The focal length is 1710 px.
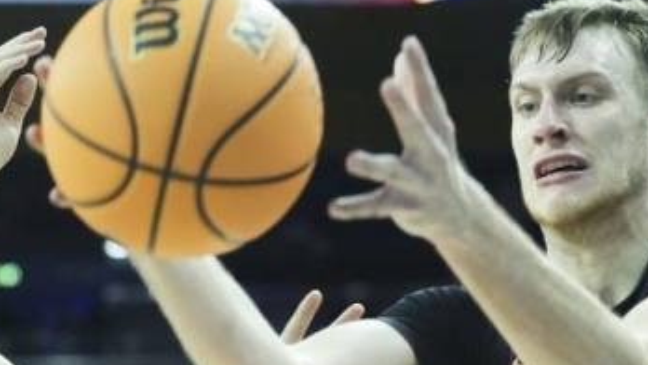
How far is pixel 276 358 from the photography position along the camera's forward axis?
331 centimetres

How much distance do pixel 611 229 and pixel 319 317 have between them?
65.2 feet

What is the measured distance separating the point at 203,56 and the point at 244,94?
10cm

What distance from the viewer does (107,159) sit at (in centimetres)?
304

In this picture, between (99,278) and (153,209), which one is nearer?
(153,209)

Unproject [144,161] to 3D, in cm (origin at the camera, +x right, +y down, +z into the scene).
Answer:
(-32, -4, 303)

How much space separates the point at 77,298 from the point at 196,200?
76.0 ft

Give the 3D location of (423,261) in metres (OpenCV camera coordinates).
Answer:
(1.46, 1.16, 24.98)

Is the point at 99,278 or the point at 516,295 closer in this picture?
the point at 516,295

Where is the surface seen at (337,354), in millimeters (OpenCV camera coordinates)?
(29, 363, 3595)

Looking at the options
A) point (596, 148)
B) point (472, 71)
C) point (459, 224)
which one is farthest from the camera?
point (472, 71)

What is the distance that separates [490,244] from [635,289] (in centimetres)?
98

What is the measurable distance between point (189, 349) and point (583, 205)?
94 centimetres

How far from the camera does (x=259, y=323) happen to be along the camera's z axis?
3259mm

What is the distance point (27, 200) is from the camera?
24.2 meters

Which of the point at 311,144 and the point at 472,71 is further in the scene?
the point at 472,71

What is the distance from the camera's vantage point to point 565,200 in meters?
3.60

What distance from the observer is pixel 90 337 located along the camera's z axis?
24.0m

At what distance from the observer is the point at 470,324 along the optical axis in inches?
152

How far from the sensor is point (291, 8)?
1881 cm

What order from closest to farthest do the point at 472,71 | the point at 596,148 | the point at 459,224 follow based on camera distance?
the point at 459,224, the point at 596,148, the point at 472,71

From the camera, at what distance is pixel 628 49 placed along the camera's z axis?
3.79 metres

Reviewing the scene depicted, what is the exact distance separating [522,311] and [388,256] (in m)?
22.4
